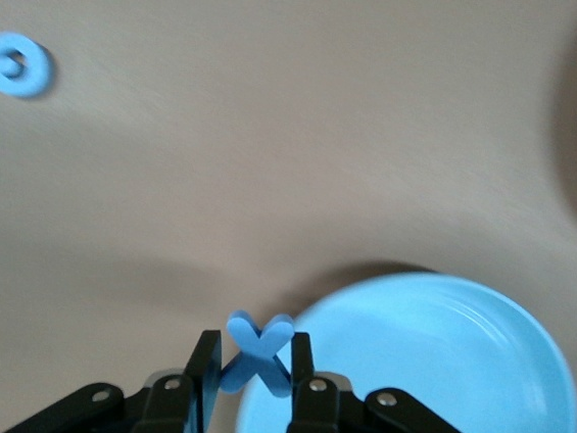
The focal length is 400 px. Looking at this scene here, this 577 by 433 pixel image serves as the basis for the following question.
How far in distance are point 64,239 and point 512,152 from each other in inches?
10.50

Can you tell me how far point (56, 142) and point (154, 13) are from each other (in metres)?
0.089

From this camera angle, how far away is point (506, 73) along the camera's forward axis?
0.230m

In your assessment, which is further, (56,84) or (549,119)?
(549,119)

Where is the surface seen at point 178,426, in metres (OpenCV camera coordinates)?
(-0.026, 0.050, 0.093)

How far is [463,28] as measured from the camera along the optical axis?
22.5cm

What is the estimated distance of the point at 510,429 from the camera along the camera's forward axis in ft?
0.808

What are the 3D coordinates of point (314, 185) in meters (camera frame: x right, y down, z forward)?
(0.015, -0.018, 0.230)

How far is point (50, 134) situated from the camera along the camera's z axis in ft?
0.708

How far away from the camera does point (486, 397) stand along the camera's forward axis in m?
0.246

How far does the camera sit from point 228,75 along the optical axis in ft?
0.719

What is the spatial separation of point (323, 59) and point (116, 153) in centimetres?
12.7

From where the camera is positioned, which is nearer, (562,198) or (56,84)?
(56,84)

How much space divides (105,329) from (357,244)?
15.8cm

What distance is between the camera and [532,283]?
248 mm

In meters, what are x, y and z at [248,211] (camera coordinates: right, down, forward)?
(-0.023, -0.003, 0.229)

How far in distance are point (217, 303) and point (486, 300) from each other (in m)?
0.154

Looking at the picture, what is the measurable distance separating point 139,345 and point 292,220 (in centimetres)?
11.9

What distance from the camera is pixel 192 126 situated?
0.221 m

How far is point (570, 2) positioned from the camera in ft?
0.748

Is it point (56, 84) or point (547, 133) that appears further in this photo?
point (547, 133)
